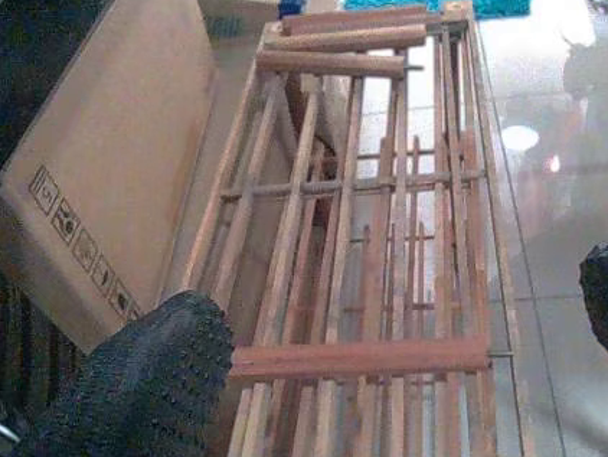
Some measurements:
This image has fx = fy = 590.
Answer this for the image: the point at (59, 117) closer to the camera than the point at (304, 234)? Yep.
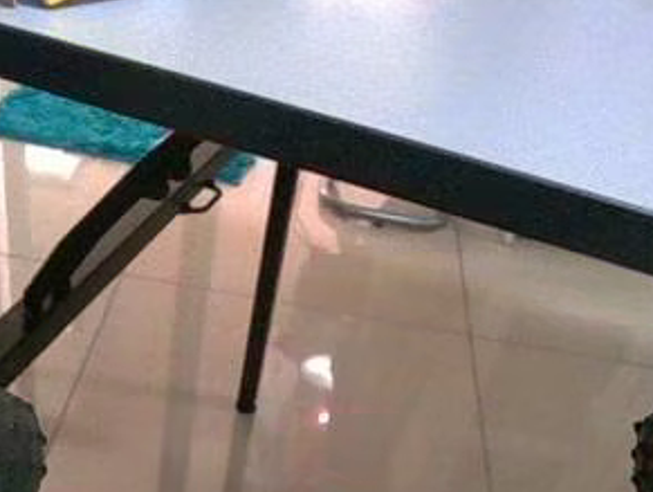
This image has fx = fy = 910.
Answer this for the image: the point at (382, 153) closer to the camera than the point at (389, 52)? Yep.
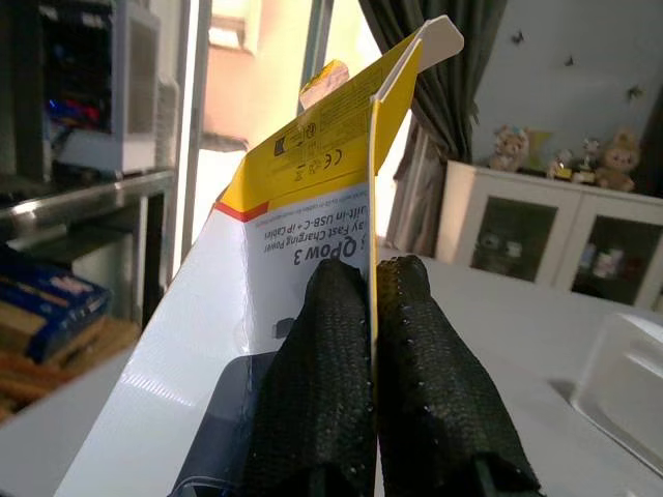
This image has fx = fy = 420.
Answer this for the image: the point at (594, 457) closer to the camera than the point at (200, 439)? Nope.
